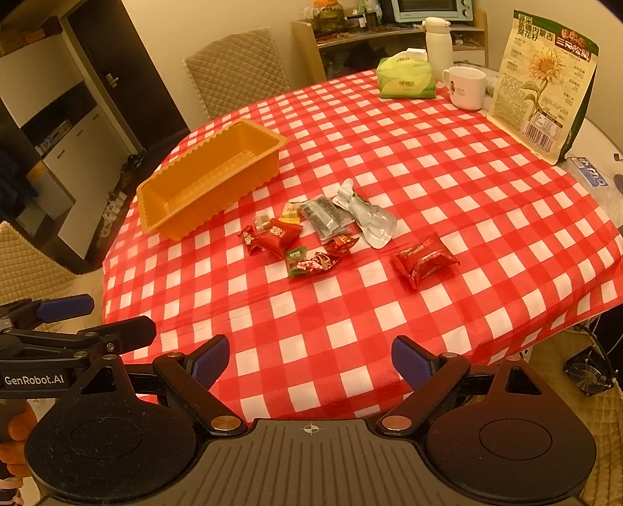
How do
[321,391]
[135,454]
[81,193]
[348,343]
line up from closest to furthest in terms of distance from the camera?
[135,454], [321,391], [348,343], [81,193]

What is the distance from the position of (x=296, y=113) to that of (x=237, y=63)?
30.39 inches

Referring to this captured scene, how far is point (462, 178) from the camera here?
390 millimetres

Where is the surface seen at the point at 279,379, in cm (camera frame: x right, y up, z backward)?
(-3.2, -11.6, -29.4)

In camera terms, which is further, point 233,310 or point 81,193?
point 81,193

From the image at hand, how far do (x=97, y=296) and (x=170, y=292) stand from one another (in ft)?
2.96

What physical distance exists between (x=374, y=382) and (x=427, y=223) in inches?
8.36

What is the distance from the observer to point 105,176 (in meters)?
2.21

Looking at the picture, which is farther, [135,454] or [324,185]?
[324,185]

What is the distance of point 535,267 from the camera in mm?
279

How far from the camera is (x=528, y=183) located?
347 millimetres

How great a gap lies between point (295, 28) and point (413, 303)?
4.751ft

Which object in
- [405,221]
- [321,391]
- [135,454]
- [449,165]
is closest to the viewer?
[135,454]

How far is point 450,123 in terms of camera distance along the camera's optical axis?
47.5 cm

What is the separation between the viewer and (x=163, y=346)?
1.155 ft

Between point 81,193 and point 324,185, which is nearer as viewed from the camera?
point 324,185

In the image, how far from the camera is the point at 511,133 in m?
0.42

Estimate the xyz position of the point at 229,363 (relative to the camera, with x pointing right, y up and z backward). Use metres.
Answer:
(-0.094, -0.110, -0.320)

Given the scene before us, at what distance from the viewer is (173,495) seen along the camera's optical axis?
0.112 ft

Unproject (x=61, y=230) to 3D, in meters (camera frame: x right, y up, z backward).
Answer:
(-1.877, 0.297, -1.595)

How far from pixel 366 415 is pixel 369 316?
10.7cm

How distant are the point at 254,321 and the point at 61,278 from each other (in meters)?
1.33

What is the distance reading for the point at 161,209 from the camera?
0.53 metres
